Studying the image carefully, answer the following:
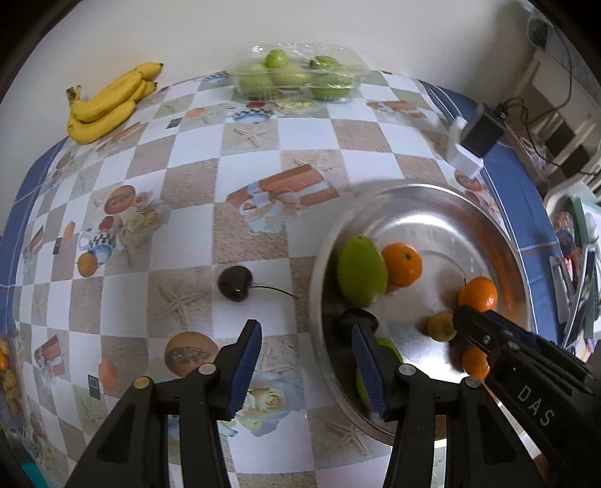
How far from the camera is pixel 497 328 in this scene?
8.9 centimetres

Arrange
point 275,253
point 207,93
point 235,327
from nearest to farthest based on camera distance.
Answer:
point 235,327 < point 275,253 < point 207,93

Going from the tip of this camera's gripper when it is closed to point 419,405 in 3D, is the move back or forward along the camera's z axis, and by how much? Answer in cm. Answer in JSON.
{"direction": "back", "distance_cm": 7.4}

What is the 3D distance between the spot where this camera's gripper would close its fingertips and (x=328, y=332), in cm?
3.0

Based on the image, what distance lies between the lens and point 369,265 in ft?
0.486

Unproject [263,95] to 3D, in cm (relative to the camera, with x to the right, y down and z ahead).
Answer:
(-5.6, -22.9, 24.7)

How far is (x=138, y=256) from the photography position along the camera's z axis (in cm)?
18.2

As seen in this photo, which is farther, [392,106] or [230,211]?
[392,106]

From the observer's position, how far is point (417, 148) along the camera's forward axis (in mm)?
246

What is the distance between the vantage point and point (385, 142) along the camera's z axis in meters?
0.242

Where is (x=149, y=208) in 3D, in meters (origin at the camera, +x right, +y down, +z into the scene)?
(-0.163, -0.059, 0.198)

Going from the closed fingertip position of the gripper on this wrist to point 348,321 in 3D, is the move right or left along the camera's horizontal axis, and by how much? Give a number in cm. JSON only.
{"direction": "right", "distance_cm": 3.1}

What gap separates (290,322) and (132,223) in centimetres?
19.3

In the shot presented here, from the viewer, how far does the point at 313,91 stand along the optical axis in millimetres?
243

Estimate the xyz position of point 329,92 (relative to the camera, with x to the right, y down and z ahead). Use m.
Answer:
(0.033, -0.228, 0.244)

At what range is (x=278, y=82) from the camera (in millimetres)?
224

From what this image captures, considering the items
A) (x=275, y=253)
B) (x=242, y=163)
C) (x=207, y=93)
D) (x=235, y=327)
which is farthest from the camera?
(x=207, y=93)

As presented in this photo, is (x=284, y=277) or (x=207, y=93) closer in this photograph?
(x=284, y=277)

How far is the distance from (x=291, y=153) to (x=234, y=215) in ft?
0.300

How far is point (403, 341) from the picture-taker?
0.172 m

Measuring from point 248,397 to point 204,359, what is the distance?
0.149 ft

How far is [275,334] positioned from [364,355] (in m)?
0.092

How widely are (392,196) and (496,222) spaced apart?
129 mm

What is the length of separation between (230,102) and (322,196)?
21.0cm

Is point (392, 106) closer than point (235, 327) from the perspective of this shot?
No

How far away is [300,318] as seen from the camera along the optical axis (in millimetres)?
175

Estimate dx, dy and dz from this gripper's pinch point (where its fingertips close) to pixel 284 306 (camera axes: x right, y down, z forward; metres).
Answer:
(-0.015, -0.002, 0.047)
